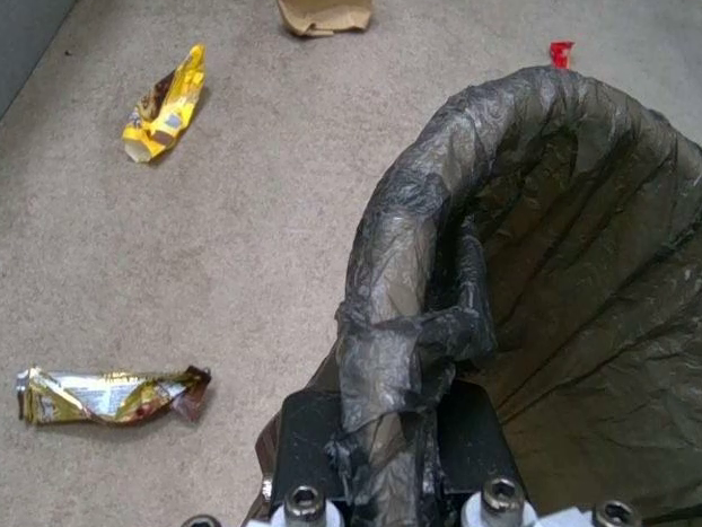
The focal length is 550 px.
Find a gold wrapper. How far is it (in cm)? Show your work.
Location: (117, 400)
Edges: (17, 396), (203, 396)
Apparent span = 203 − 17 = 186 px
Actual span ≈ 18.1 cm
Distance = focal length × actual span / apparent span = 550 × 18.1 / 186 = 53.5 cm
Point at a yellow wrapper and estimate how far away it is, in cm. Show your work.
Location: (163, 112)
Edges: (128, 152), (204, 74)
Apparent span = √((204 − 128)² + (152 − 74)²) = 109 px
Actual span ≈ 15.7 cm
Distance = focal length × actual span / apparent span = 550 × 15.7 / 109 = 79.2 cm
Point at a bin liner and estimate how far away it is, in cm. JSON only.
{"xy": [558, 253], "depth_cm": 18.7}
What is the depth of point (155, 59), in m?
0.929
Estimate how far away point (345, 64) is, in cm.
99.1
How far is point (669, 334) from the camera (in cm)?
18.8
